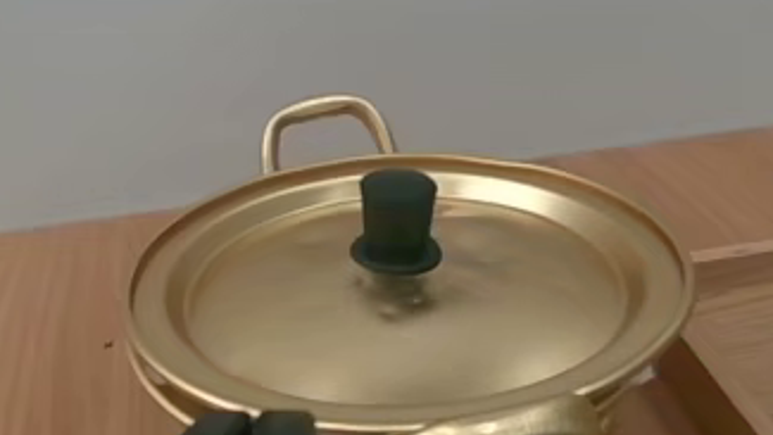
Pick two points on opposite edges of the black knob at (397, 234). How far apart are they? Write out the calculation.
Physical size ≈ 3.2 cm
Edges: (397, 169), (397, 274)
Apparent size = 274 − 169 = 105 px
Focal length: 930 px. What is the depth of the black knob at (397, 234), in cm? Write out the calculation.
Depth = focal length × physical size / apparent size = 930 × 3.2 / 105 = 28.3 cm
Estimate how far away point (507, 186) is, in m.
0.330
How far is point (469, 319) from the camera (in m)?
0.260
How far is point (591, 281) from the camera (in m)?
0.274
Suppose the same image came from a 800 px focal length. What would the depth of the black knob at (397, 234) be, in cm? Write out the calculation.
Depth = focal length × physical size / apparent size = 800 × 3.2 / 105 = 24.4 cm
